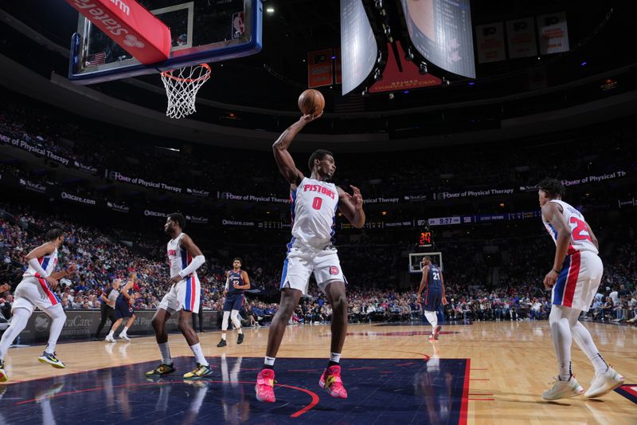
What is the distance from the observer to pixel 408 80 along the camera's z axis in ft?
57.4

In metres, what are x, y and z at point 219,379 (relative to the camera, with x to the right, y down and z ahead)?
(-1.09, 1.84, 4.98)

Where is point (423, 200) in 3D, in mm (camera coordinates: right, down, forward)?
(7718, -880, 33281)

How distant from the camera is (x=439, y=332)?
13.3 metres

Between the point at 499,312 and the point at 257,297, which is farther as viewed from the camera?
the point at 257,297

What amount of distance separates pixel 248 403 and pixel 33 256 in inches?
153

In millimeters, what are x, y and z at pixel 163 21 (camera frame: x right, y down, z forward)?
(-2504, -3090, 7301)

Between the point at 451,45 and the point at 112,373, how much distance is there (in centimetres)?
1221

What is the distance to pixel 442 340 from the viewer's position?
10.4m

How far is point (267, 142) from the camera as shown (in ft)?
111

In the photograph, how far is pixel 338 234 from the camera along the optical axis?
36344mm

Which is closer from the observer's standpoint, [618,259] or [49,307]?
[49,307]

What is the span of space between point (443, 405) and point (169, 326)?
48.7ft

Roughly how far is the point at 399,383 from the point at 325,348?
14.9 ft

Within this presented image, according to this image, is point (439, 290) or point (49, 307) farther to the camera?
point (439, 290)

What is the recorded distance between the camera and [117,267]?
21.2 metres

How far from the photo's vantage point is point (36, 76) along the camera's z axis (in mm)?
22969

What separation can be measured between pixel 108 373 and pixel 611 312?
716 inches

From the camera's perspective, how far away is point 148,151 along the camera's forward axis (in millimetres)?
31469

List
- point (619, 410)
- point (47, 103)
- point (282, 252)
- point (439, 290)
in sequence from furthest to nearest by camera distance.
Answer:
1. point (282, 252)
2. point (47, 103)
3. point (439, 290)
4. point (619, 410)

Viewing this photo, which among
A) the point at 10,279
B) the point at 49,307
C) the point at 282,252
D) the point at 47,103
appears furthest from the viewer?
the point at 282,252

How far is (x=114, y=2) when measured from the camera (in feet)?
20.8

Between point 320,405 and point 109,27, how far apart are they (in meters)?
6.08
